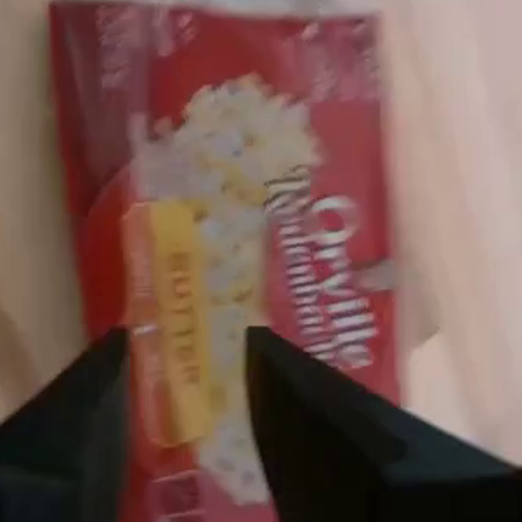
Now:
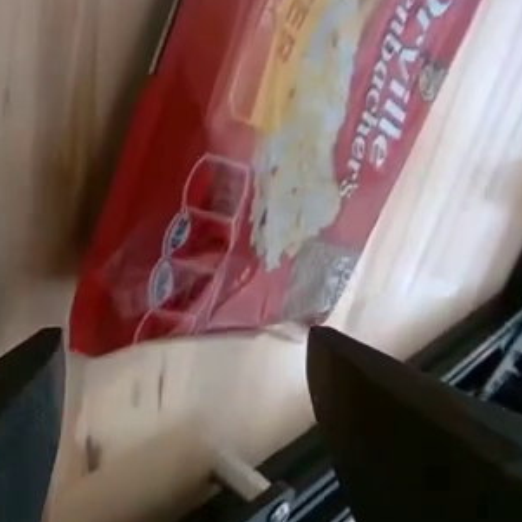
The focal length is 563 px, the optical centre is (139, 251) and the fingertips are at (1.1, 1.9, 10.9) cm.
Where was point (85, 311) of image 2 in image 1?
out of view
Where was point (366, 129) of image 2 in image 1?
[325, 354]
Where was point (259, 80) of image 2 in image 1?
[172, 411]
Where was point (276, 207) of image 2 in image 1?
[258, 467]
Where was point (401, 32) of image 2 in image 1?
[309, 277]
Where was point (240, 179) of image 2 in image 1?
[191, 481]
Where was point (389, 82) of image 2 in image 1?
[327, 310]
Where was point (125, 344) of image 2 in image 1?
out of view
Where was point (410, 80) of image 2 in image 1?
[354, 291]
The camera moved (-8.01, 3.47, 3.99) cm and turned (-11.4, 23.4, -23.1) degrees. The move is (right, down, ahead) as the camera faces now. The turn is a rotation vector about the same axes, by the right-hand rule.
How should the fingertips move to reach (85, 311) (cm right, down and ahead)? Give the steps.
Same point in image 1: out of view, so can't triangulate
Depth by eye ≈ 10.9 cm
Right of the camera = (x - centre x) · depth / focal length = (85 - 139) · 10.9 / 563 = -1.0 cm
Down from the camera = (y - centre y) · depth / focal length = (311 - 251) · 10.9 / 563 = 1.2 cm
Offset = (right, down, depth) - fingertips = (-1.0, 1.2, 10.9) - (1.1, 1.9, 10.9) = (-2.1, -0.7, 0.0) cm
Between the fingers? maybe
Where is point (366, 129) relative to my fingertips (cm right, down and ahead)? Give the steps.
Same point in image 1: (325, 354)
Lens distortion: small
Corrected for the turn = (325, 354) rotated by (11.4, -23.4, 23.1) degrees = (63, 257)
Disparity in x = 63 - 366 = -303 px
Pixels from centre = 63 - 139 = -76 px
Depth = (focal length · move right - pixels from centre · move ahead) / disparity = (563 · (-8.01) - (-76) · 3.99) / (-303) = (-4509.63 - (-303.24)) / (-303) = -4206.39 / (-303) = 13.9 cm
Right of the camera = (x - centre x) · depth / focal length = (366 - 139) · 13.9 / 563 = 5.6 cm
Down from the camera = (y - centre y) · depth / focal length = (129 - 251) · 13.9 / 563 = -3.0 cm
Offset = (right, down, depth) - fingertips = (5.6, -3.0, 13.9) - (1.1, 1.9, 10.9) = (4.5, -4.9, 3.0) cm
Between the fingers? no
